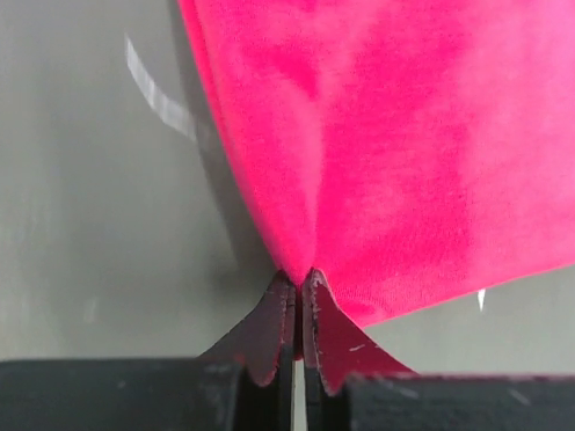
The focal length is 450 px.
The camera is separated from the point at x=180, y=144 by 13.9 centimetres.
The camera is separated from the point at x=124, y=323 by 13.8 centimetres.
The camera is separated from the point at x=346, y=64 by 14.2 centimetres.
